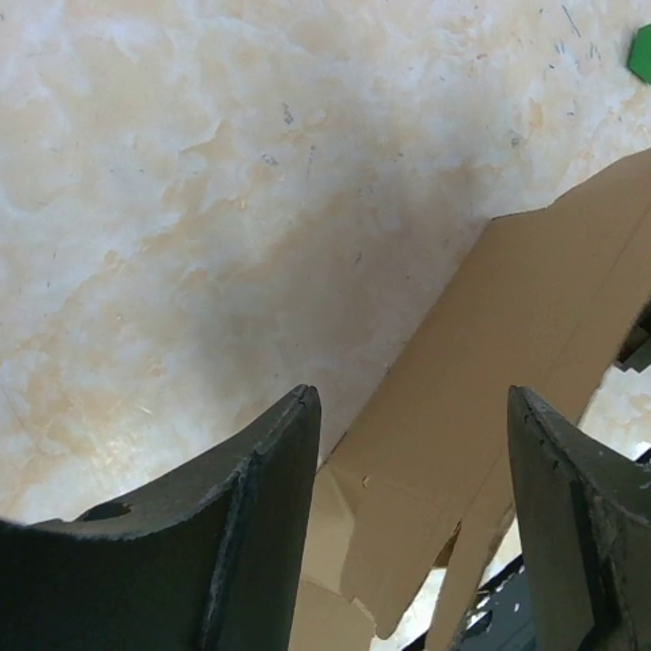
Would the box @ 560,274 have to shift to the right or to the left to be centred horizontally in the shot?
left

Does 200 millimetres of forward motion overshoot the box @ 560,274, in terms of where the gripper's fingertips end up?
yes

